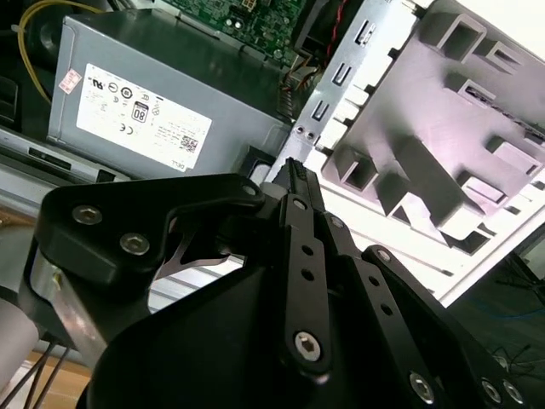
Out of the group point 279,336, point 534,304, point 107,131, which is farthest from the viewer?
point 534,304

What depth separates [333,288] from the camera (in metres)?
0.104

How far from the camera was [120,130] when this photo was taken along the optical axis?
213mm

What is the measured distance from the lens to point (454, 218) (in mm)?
252

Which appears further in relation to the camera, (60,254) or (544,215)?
(544,215)

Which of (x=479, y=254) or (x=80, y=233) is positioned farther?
(x=479, y=254)

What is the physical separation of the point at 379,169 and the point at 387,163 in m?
0.011

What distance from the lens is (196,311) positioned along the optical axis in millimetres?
70

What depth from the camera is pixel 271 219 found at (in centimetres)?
11.9

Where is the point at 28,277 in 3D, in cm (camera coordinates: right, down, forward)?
(-6.1, 1.9, 8.4)

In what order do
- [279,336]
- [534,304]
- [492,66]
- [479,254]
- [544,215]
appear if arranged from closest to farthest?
[279,336]
[492,66]
[544,215]
[479,254]
[534,304]

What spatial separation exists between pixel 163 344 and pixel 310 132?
15.6 cm

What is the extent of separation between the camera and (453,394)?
0.082m

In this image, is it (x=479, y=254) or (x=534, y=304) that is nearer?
(x=479, y=254)

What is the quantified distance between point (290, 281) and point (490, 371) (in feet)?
0.184

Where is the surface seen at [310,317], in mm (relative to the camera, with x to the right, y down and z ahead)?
(8, 25, 73)

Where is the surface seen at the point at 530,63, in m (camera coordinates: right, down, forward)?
(0.250, -0.133, 0.321)

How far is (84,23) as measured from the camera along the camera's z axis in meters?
0.184

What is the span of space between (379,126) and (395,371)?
32.7cm

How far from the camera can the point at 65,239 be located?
2.79 inches

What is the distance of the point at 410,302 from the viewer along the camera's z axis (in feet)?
0.345

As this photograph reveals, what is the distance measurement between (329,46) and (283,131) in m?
0.055

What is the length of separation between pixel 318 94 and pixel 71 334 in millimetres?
157
